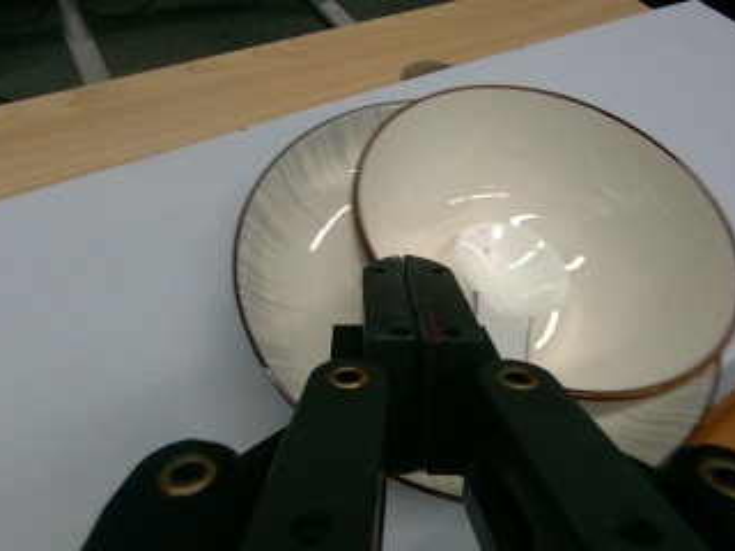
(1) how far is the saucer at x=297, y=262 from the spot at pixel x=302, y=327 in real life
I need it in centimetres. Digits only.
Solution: 2.9
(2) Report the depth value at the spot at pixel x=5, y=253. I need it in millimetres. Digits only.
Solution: 201
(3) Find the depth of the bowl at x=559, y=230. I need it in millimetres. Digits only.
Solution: 188
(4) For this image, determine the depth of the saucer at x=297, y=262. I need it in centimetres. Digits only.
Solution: 20.3
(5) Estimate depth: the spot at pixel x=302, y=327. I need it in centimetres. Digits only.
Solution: 18.8
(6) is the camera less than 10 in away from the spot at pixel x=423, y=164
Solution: yes
